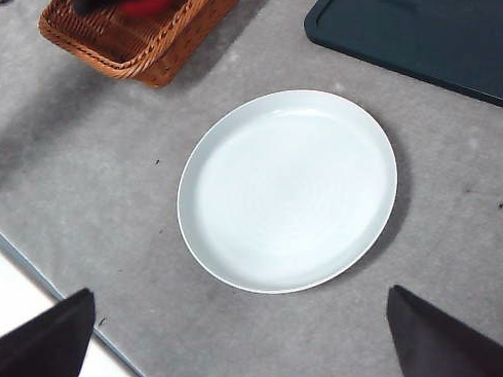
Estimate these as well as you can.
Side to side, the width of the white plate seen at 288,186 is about eighteen centimetres.
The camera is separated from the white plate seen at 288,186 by thirty-nine centimetres.
